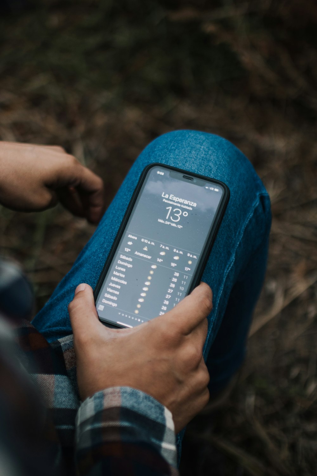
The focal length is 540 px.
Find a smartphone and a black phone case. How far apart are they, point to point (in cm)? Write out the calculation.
Smartphone: at (160, 244), depth ≈ 49.5 cm
Black phone case: at (207, 242), depth ≈ 48.8 cm
Offset in the image plane ≈ 4.3 cm
Depth offset = 49.5 - 48.8 = 0.7 cm
Total distance = sqrt(offset in the image plane^2 + depth offset^2) = sqrt(4.3^2 + 0.7^2) = 4.4 cm
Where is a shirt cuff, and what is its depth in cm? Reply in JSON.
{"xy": [126, 421], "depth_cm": 39.8}
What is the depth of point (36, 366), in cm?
43.9
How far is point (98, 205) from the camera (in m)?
0.61
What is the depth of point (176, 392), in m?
0.42
